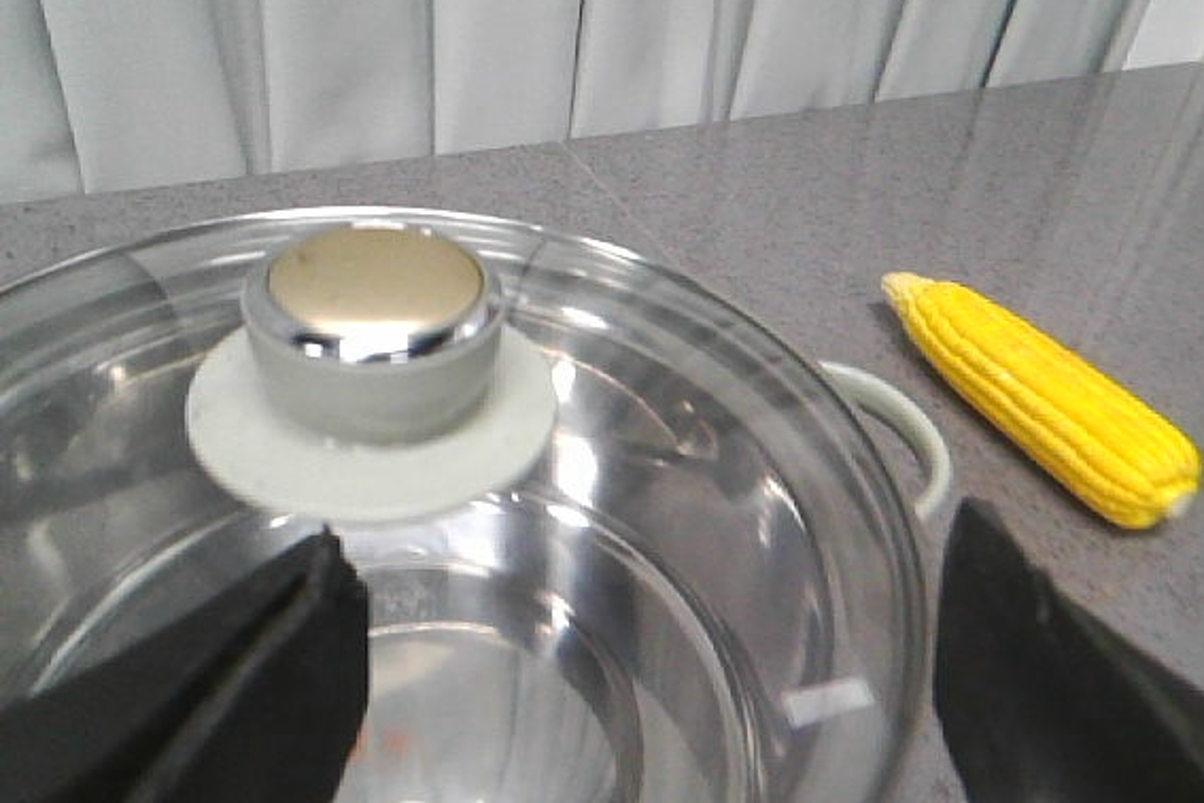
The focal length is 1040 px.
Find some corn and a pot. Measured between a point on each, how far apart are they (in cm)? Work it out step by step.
Corn: at (1134, 470), depth: about 43.4 cm
Pot: at (648, 653), depth: about 31.7 cm
Gap in the image plane: about 20.3 cm
Depth gap = 43.4 - 31.7 = 11.7 cm
Distance = sqrt(gap in the image plane^2 + depth gap^2) = sqrt(20.3^2 + 11.7^2) = 23.4 cm
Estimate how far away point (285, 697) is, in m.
0.091
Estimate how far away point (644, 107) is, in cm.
71.1
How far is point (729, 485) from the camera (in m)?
0.287
